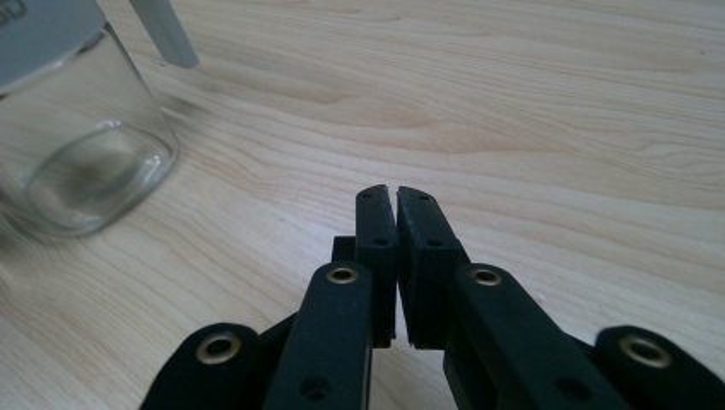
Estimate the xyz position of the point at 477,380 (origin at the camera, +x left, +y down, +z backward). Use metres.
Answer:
(-0.020, 0.030, -0.064)

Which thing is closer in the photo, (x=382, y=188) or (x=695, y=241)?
(x=382, y=188)

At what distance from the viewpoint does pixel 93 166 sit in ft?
0.590

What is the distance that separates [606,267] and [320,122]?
0.148m

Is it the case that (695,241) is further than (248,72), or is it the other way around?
(248,72)

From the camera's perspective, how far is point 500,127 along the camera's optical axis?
190mm

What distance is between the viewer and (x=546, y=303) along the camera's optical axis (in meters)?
0.134

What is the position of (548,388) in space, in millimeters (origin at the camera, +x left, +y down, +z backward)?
(-23, 23, -46)

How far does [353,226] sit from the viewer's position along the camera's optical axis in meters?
0.160

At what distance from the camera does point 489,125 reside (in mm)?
191

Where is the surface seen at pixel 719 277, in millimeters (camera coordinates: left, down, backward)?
(-130, 27, -135)

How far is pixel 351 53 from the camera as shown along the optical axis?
0.244 meters

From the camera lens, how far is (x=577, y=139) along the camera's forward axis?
181 millimetres

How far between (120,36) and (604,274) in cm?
34.9

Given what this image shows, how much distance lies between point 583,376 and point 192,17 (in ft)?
1.120

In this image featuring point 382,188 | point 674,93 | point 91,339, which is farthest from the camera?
point 674,93

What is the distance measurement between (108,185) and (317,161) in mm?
106

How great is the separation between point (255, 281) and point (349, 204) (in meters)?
0.052

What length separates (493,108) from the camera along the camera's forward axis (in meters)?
0.200

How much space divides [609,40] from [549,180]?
0.134 m

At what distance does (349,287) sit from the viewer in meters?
0.069

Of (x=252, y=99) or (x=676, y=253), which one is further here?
(x=252, y=99)

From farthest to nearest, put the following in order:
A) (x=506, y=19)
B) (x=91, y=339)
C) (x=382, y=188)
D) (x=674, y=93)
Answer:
(x=506, y=19), (x=674, y=93), (x=91, y=339), (x=382, y=188)
